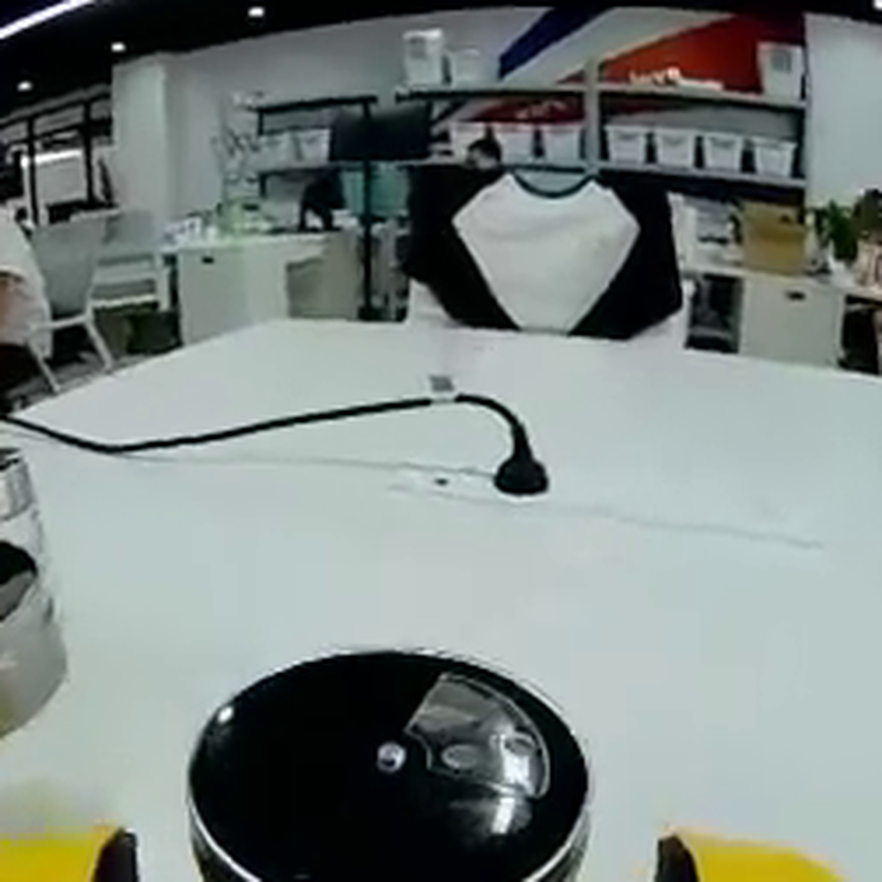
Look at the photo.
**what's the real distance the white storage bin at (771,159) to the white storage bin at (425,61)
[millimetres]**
2453 millimetres.

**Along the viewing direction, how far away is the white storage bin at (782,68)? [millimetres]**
3646 millimetres.

